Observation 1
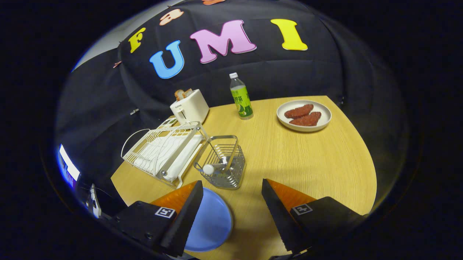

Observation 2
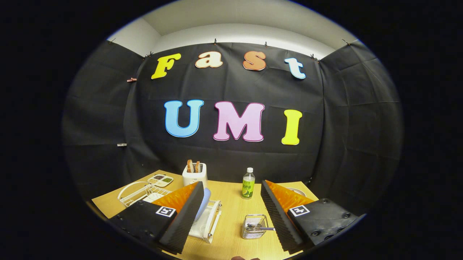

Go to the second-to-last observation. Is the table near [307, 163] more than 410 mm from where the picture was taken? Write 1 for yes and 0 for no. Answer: 0
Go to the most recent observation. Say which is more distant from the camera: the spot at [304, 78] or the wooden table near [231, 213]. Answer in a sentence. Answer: I think the spot at [304, 78].
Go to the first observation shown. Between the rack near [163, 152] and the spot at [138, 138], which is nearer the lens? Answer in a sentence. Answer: It's the rack near [163, 152].
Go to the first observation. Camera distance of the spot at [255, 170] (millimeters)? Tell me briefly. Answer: 271 mm from the camera.
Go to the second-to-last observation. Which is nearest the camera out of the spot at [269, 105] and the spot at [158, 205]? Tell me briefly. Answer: Closer: the spot at [158, 205]
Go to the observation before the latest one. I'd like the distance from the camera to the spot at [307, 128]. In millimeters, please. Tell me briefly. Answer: Maybe 301 mm.
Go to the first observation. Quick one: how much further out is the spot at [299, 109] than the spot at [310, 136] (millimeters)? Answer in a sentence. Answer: The spot at [299, 109] is 108 mm farther back.
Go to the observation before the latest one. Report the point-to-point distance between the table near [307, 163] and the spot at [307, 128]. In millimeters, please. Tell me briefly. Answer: Approximately 124 mm.
